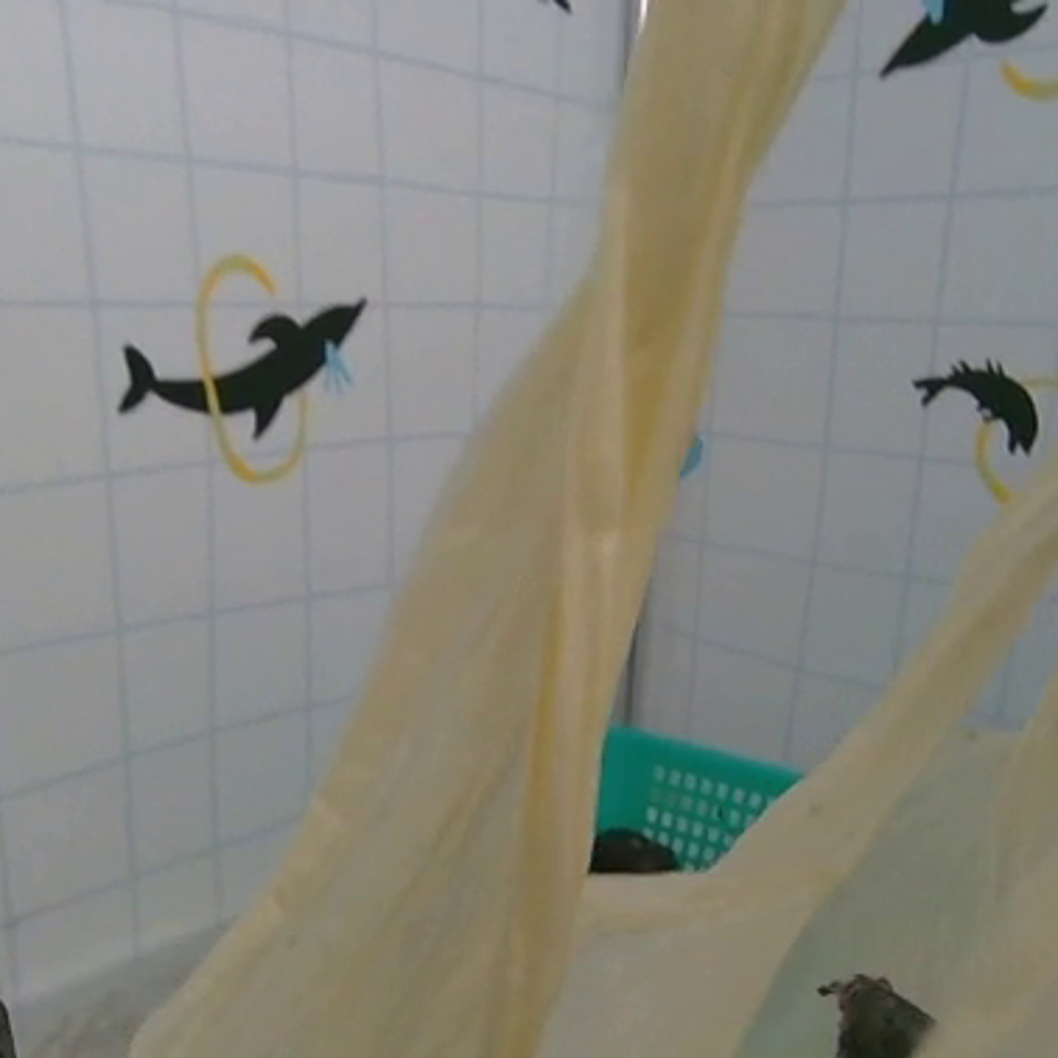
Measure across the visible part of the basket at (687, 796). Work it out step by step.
Real size ≈ 7.0 cm
Opposite edges: (678, 854), (704, 748)
Size in the image = √((704 − 678)² + (854 − 748)²) = 109 px
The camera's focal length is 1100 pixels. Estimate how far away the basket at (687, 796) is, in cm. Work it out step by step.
Depth = focal length × real size ÷ size in the image = 1100 × 7.0 ÷ 109 = 70.6 cm
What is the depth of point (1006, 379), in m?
0.680
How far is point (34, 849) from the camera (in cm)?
61.6
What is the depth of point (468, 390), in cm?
76.4
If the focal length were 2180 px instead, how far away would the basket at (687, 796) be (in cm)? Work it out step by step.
Depth = focal length × real size ÷ size in the image = 2180 × 7.0 ÷ 109 = 140.0 cm
